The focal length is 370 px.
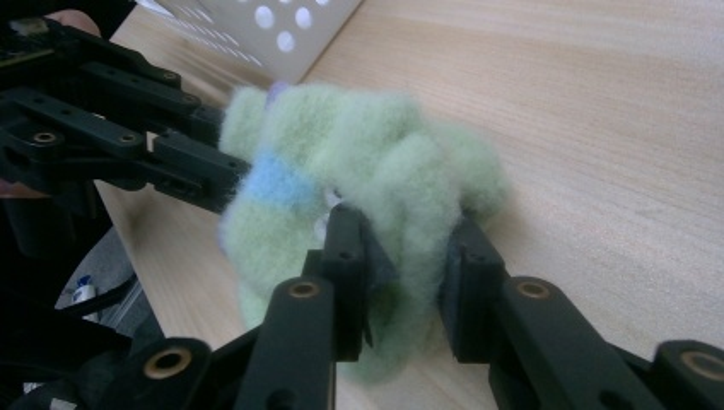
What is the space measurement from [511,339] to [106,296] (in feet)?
5.116

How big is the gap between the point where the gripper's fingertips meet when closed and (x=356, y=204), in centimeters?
2.7

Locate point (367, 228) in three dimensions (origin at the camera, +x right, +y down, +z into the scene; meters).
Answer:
(0.002, 0.005, 0.086)

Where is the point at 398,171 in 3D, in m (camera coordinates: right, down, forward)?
(0.008, -0.007, 0.080)

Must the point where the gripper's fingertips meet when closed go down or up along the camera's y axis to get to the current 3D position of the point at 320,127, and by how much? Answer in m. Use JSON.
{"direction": "up", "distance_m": 0.026}

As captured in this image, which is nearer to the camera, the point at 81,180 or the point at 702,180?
the point at 702,180

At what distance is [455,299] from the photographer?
0.074 metres

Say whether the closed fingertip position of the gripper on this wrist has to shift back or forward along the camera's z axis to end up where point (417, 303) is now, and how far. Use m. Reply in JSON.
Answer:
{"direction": "back", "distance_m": 0.028}

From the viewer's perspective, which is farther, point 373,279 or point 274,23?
point 274,23

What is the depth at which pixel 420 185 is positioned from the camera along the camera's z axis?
79 mm

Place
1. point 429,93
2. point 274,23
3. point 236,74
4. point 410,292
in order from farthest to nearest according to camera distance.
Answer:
1. point 236,74
2. point 274,23
3. point 429,93
4. point 410,292

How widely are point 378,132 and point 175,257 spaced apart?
0.157 meters

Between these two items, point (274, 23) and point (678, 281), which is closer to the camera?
point (678, 281)

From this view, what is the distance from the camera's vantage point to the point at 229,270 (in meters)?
0.169

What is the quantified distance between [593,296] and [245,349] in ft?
0.281

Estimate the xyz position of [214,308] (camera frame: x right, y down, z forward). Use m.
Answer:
(-0.065, 0.046, 0.164)

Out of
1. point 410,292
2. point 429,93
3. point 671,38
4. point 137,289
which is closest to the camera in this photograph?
point 410,292

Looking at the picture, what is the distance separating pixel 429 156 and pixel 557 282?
5.4 cm

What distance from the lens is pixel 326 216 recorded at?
96 millimetres

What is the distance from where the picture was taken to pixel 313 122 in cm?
9.3

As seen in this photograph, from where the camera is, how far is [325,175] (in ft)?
0.302

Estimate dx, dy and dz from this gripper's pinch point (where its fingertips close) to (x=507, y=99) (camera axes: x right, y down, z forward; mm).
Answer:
(43, -44, 19)

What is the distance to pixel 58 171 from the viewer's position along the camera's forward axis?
0.122 m

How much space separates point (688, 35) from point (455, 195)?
0.094 m

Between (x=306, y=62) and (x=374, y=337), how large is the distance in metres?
0.156

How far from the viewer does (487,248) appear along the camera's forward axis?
75 mm

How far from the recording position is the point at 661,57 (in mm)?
111
